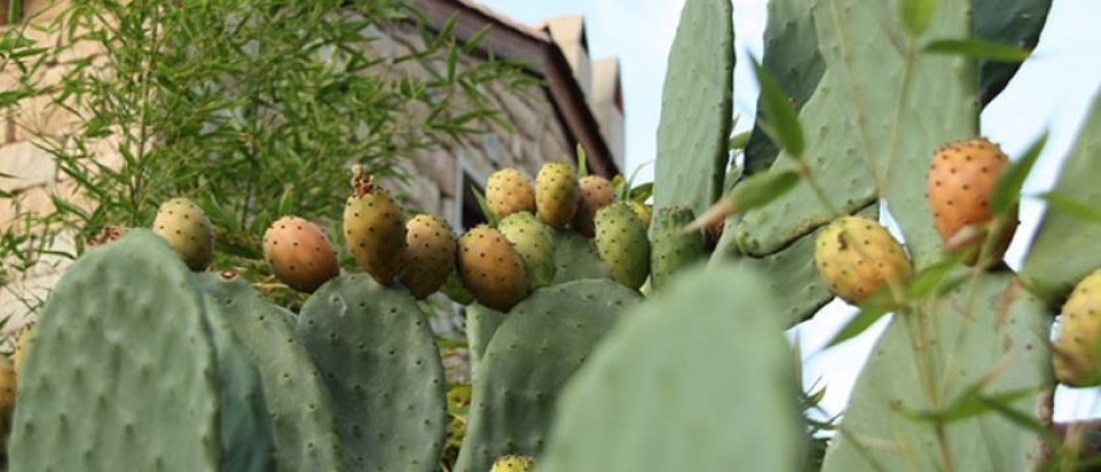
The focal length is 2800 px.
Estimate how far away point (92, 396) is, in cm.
177.7
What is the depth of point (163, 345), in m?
1.724
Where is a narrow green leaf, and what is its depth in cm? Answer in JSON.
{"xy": [978, 50], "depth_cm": 139.2}
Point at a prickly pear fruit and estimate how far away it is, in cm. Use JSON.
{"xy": [967, 196], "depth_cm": 177.9}
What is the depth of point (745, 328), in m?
1.093
